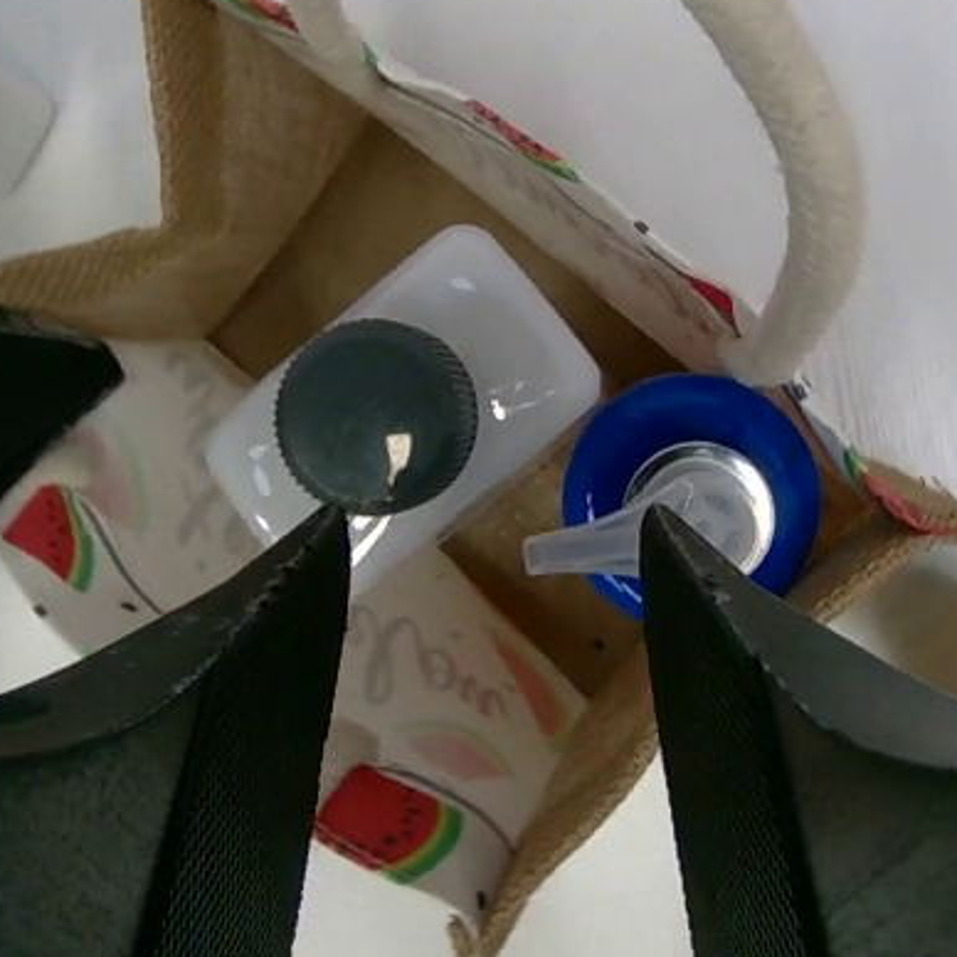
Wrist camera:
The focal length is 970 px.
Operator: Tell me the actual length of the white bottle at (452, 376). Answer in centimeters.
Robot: 7.4 cm
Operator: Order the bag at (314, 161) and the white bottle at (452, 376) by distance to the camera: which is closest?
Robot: The white bottle
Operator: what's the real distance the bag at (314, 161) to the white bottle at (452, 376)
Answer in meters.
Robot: 0.161 m
